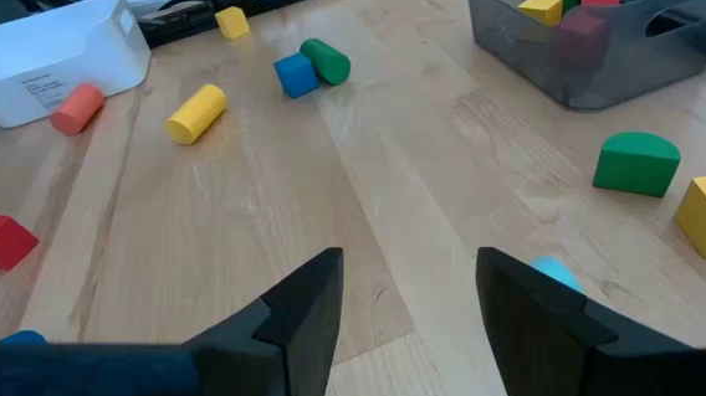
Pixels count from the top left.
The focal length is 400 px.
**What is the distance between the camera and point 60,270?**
30.1 centimetres.

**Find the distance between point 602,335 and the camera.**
5.8 centimetres.

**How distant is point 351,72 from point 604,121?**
24.1 centimetres.

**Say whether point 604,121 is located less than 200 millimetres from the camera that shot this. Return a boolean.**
False

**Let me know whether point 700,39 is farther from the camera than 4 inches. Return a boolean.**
True

